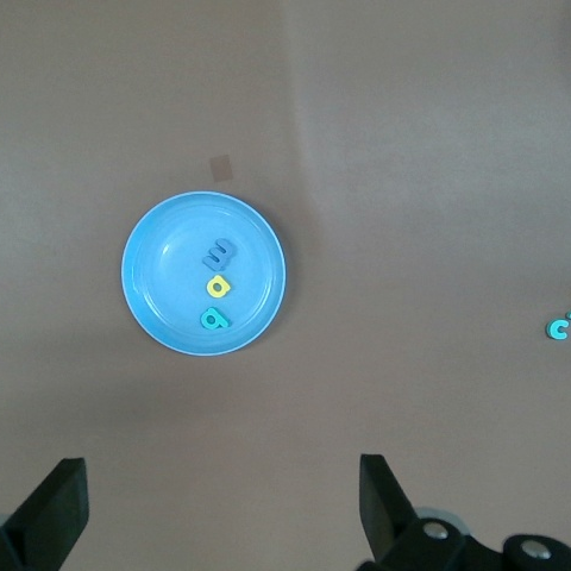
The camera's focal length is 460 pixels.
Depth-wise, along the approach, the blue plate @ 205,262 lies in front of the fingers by 41.2 centimeters.
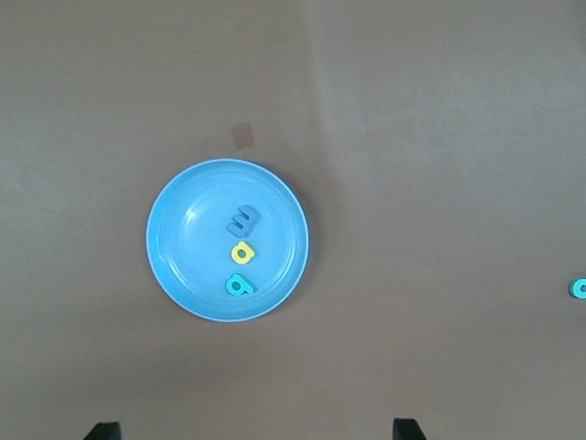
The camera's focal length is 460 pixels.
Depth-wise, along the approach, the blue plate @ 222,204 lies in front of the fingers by 41.6 centimeters.
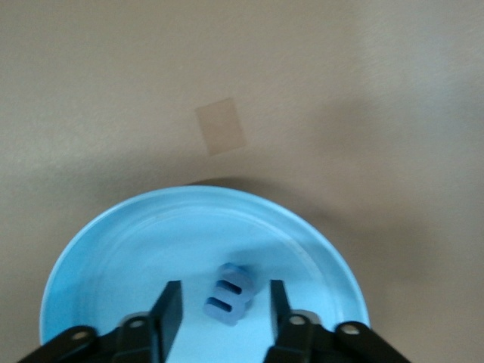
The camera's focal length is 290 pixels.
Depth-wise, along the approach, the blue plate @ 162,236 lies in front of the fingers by 2.3 centimeters.
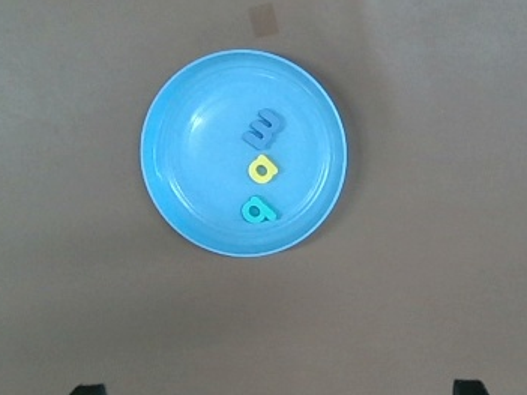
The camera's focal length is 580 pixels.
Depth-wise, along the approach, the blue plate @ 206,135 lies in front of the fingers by 41.8 centimeters.
